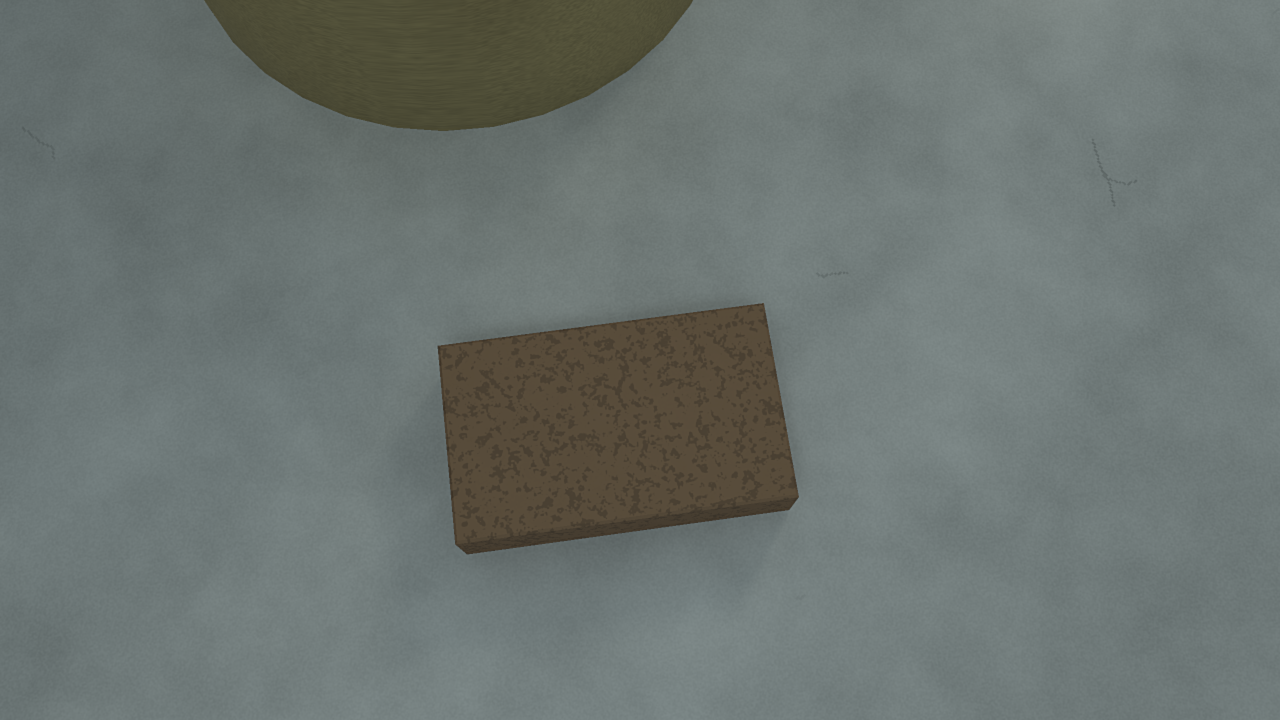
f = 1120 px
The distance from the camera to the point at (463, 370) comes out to thirteen inches.
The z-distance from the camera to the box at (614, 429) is thirteen inches.
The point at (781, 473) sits thirteen inches from the camera.
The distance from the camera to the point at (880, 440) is fourteen inches.
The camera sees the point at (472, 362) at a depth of thirteen inches.
